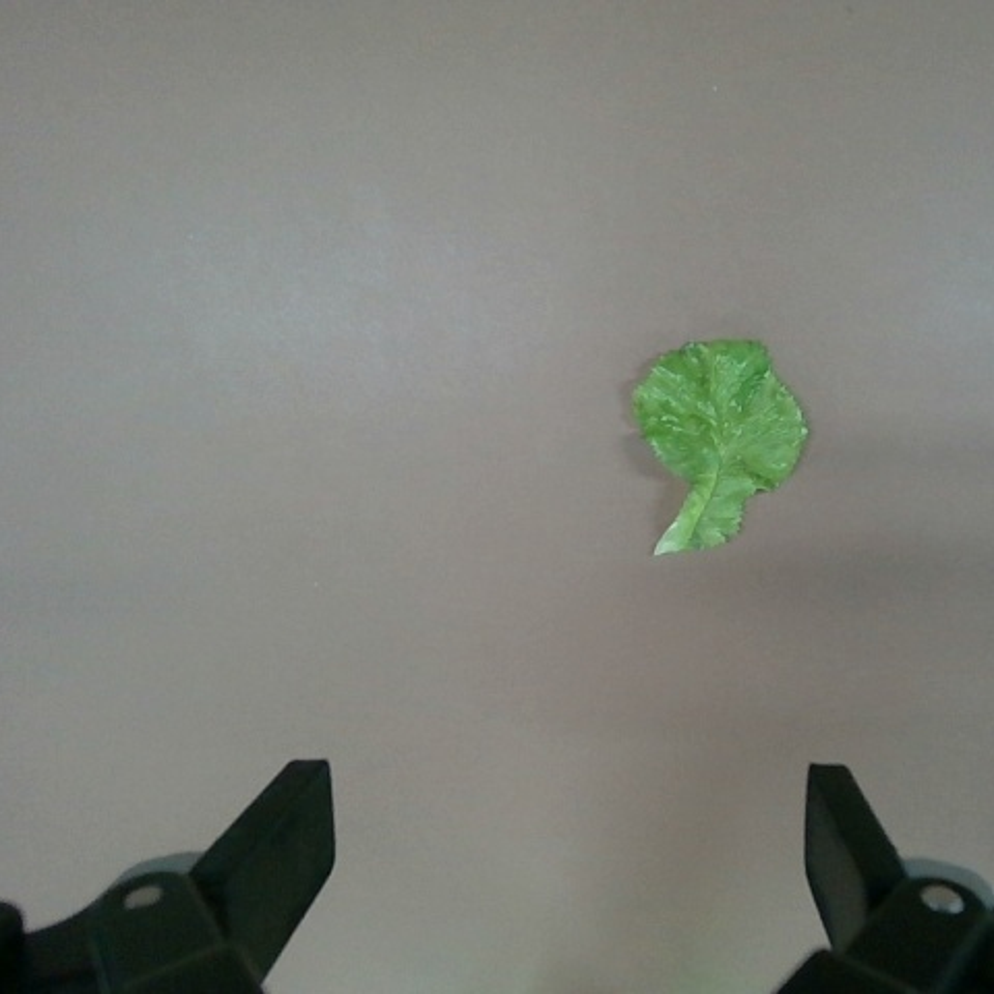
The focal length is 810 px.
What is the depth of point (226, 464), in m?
0.607
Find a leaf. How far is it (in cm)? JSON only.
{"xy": [721, 423], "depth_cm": 58.9}
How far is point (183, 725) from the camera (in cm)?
64.4
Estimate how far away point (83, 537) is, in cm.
61.6
